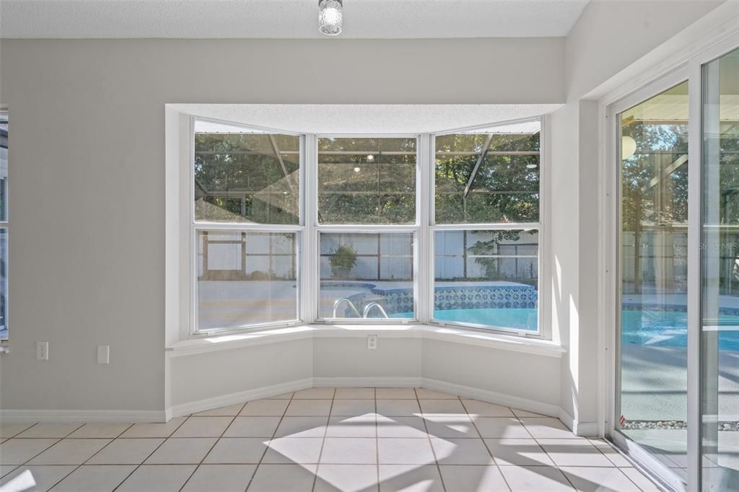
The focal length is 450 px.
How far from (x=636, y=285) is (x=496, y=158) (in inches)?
54.8

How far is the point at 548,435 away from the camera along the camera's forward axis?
280 centimetres

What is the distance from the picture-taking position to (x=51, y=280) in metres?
3.02

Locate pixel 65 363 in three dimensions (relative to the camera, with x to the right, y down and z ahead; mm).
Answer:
(-2049, 795, 3039)

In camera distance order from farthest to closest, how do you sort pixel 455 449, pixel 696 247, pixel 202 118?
pixel 202 118, pixel 455 449, pixel 696 247

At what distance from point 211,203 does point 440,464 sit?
236 cm

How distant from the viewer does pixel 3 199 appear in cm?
314

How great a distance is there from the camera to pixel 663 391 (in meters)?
2.30

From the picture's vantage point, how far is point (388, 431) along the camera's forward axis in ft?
9.35

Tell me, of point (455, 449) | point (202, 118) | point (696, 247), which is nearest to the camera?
point (696, 247)

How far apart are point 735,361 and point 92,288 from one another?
354cm

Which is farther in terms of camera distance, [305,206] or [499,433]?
[305,206]

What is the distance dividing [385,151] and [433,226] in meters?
0.75

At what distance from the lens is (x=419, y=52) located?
3.04 m

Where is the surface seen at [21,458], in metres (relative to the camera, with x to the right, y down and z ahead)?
(-1.94, 1.19, 2.52)

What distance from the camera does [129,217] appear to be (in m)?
3.02

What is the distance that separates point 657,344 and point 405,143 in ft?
7.69

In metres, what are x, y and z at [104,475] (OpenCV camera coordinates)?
(-1.37, 1.19, 2.34)

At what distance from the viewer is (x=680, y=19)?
186cm

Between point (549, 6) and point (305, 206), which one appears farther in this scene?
point (305, 206)

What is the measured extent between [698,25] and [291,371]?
3243 mm

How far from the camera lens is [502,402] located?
10.8 ft
